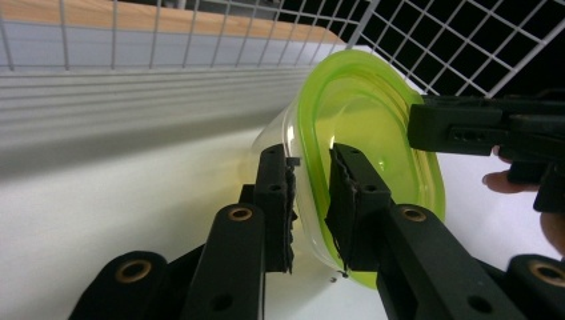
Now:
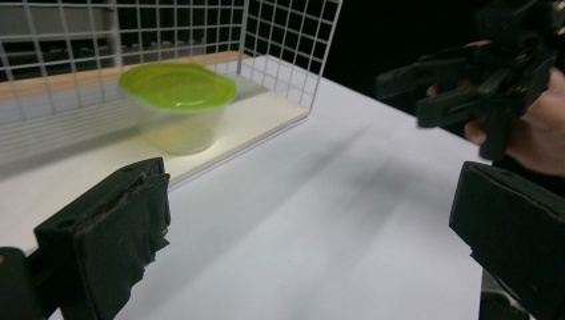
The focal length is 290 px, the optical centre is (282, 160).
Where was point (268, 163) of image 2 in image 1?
hidden
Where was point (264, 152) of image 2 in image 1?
hidden
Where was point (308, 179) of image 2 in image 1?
hidden
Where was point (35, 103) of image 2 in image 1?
[45, 40]
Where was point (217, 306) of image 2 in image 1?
out of view
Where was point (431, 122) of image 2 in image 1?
moved
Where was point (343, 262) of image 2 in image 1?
out of view
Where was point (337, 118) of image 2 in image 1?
[457, 170]
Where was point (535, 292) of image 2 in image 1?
on the gripper
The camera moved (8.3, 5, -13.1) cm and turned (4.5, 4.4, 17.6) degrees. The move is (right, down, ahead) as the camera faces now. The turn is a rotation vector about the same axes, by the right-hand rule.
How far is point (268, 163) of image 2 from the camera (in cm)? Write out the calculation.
Match in image 1: hidden, so can't triangulate
Depth by eye ≈ 34.0 cm
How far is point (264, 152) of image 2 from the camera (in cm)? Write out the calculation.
Match in image 1: hidden, so can't triangulate
Depth by eye ≈ 35.5 cm
